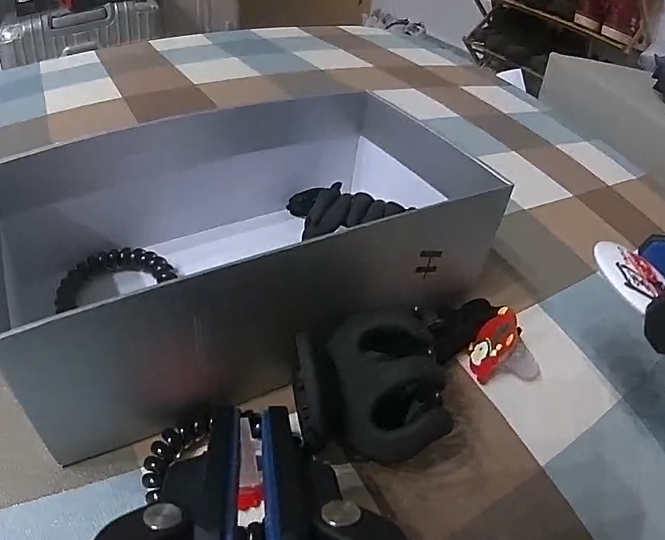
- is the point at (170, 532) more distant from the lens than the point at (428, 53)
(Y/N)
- N.
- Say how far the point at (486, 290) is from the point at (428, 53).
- Roughly 43 cm.
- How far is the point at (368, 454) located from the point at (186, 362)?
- Roughly 6 cm.
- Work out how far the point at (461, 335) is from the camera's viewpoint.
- Roughly 19 cm.
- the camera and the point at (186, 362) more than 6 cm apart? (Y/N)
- Y.
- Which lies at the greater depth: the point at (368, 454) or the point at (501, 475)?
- The point at (501, 475).
